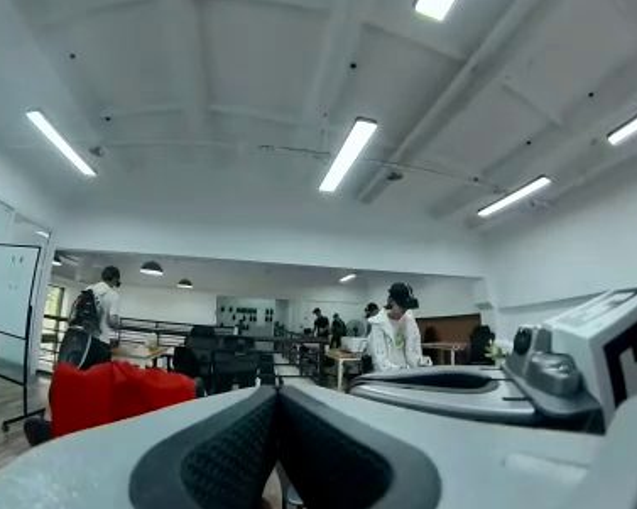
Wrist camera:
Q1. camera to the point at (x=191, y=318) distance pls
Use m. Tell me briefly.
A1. 6.10 m, roughly.

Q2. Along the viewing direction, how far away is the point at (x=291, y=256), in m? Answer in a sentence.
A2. I'd say 4.36 m.

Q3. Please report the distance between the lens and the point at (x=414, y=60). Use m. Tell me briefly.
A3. Estimated at 2.41 m.

